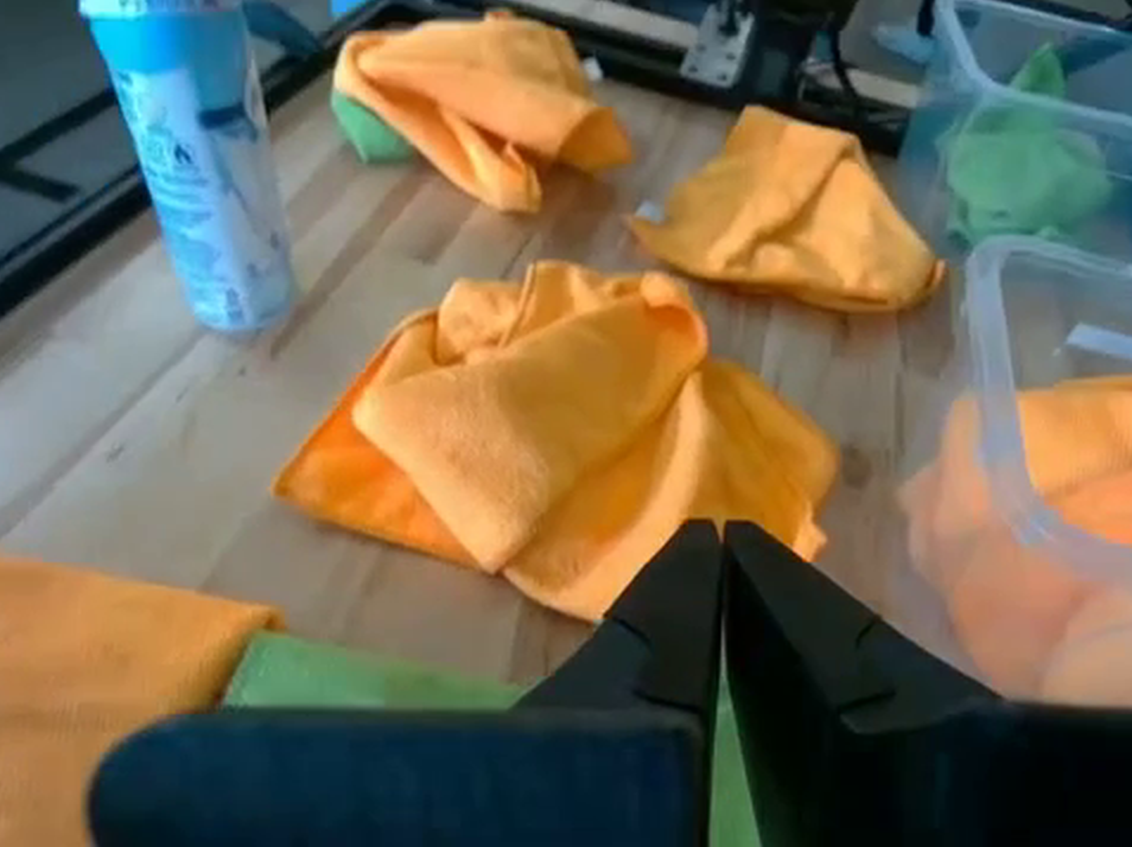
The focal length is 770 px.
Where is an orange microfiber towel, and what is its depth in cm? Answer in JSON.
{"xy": [542, 430], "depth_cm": 35.5}
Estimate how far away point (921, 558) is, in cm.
38.6
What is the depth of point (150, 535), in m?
0.346
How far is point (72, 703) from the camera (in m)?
0.262
